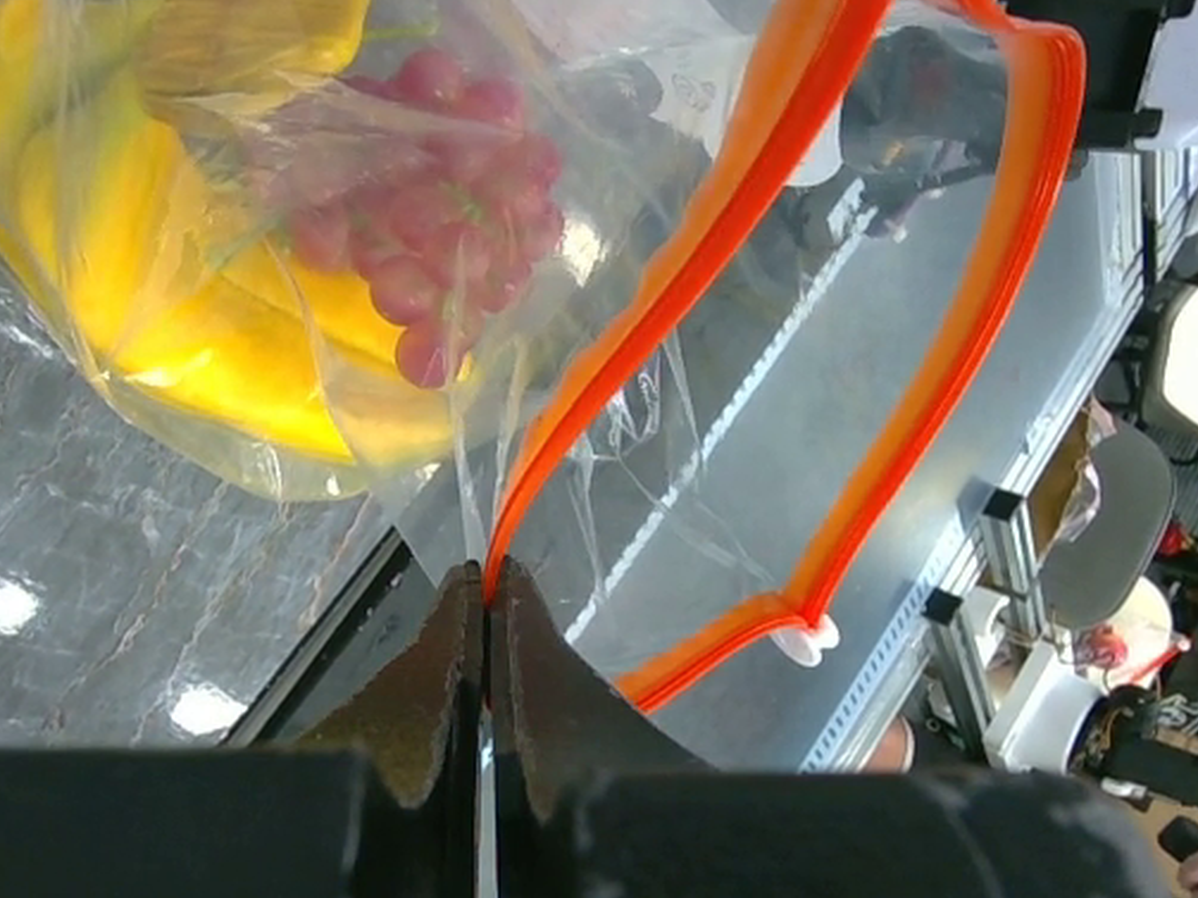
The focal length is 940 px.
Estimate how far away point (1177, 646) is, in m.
1.61
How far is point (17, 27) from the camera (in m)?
0.24
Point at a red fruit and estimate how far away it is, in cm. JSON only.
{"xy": [429, 79], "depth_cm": 28.9}
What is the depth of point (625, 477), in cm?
48.2
